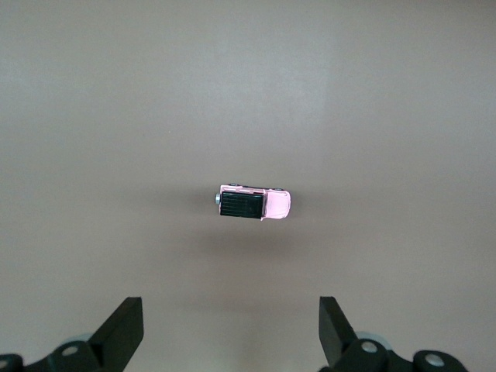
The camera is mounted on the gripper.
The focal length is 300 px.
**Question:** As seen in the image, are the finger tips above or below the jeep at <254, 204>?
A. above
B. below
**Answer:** B

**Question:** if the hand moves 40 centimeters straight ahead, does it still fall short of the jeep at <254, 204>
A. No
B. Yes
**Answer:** A

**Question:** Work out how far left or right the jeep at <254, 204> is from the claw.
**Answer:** right: 1.6 centimeters

